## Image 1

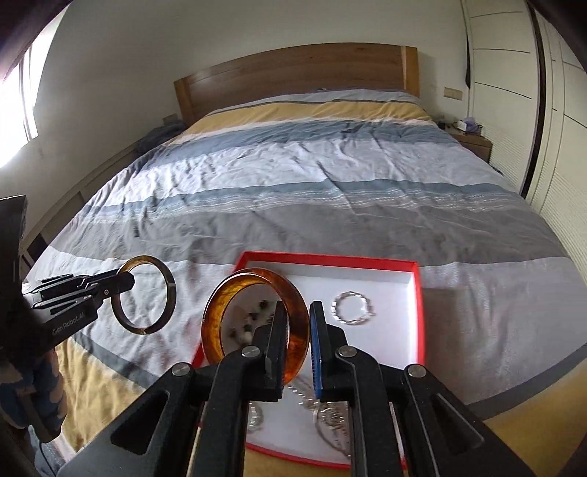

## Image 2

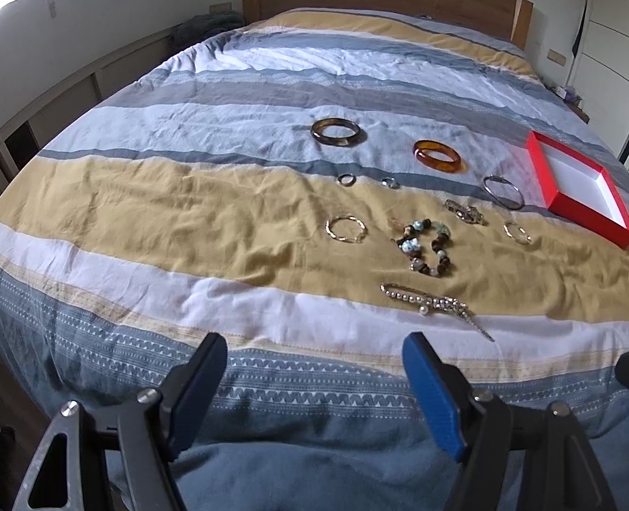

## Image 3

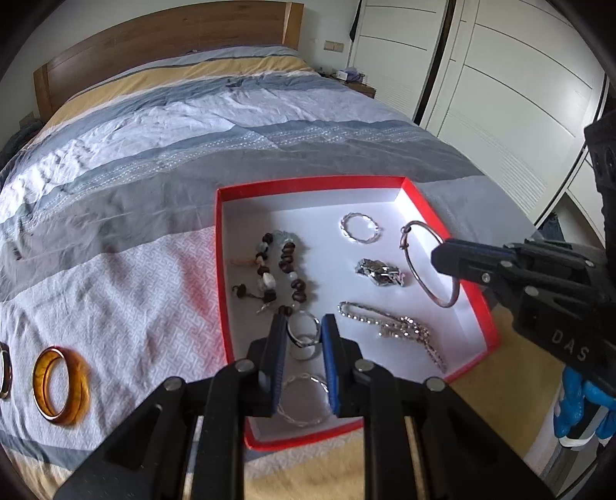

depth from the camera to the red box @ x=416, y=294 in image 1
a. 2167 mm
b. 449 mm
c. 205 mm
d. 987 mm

c

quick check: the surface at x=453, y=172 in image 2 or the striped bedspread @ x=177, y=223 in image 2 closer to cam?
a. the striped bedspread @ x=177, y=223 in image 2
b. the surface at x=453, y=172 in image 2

a

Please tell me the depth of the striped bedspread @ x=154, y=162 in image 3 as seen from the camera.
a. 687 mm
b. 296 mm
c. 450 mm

b

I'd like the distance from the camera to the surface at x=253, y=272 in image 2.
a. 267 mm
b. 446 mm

a

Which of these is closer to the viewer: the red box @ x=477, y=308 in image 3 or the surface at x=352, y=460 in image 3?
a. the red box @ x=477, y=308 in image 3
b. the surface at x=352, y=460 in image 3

b

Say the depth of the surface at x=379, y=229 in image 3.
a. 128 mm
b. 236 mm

b

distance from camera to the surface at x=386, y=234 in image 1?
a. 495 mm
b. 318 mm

b

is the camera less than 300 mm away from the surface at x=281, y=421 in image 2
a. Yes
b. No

a

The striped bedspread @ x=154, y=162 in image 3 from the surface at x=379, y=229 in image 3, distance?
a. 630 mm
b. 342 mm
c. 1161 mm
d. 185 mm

b

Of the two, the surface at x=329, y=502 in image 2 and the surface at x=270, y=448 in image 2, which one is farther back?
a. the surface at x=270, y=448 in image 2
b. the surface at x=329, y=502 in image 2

a

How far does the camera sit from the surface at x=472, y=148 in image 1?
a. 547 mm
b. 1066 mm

b

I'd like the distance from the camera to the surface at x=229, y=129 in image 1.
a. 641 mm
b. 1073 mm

b

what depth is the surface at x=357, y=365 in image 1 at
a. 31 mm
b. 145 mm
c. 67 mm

c

